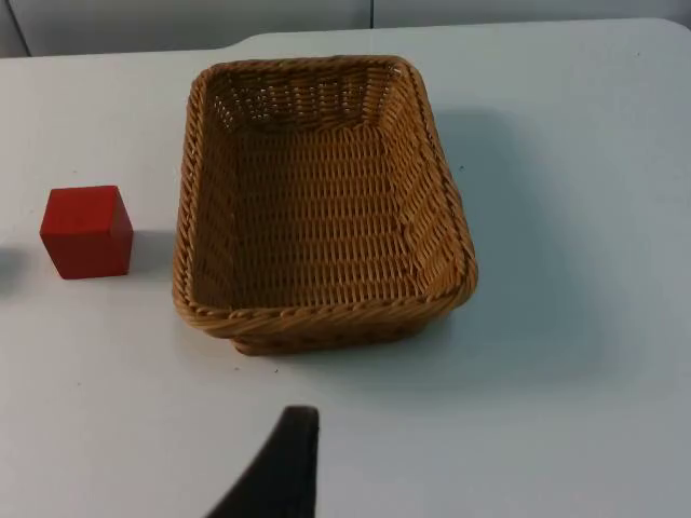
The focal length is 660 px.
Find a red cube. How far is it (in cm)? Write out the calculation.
Pixel: (86, 230)
Endpoints: (40, 235), (132, 230)
Size in the image = sqrt((132 - 40)**2 + (235 - 230)**2) = 92 px
True size ~ 7.1 cm
Distance from the camera = focal length * true size / size in the image = 660 * 7.1 / 92 = 50.9 cm
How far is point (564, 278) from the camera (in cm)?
50.9
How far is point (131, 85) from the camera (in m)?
0.68
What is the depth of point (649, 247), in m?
0.53
